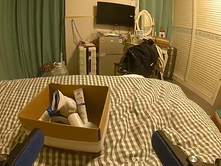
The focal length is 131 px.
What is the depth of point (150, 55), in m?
1.398
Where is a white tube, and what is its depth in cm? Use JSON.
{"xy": [81, 103], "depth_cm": 42.5}
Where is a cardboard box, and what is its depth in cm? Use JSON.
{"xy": [64, 133], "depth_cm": 28.3}
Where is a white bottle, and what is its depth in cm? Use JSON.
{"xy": [75, 119], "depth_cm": 35.9}
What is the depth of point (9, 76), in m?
1.719
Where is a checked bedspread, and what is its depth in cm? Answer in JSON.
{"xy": [141, 111], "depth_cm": 48.3}
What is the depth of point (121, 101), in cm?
55.6
